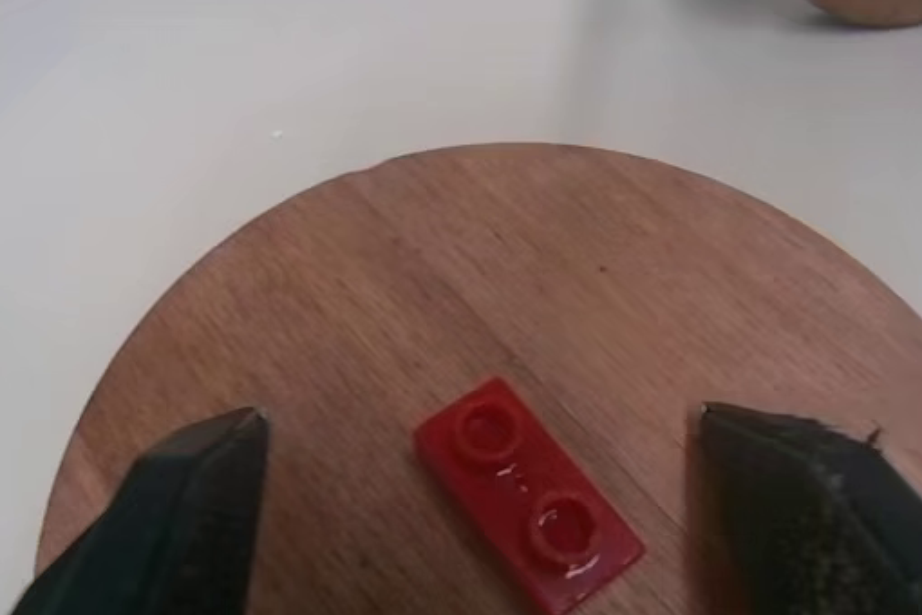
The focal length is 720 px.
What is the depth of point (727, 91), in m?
0.153
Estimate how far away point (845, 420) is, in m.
0.105
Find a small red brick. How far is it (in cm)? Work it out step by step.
Position in the image: (528, 500)
Endpoints: (456, 400), (596, 591)
Size in pixels = √((596 − 456)² + (591 − 400)²) = 237 px
True size ≈ 3.2 cm
Distance = focal length × true size / size in pixels = 720 × 3.2 / 237 = 9.7 cm
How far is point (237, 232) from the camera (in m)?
0.128
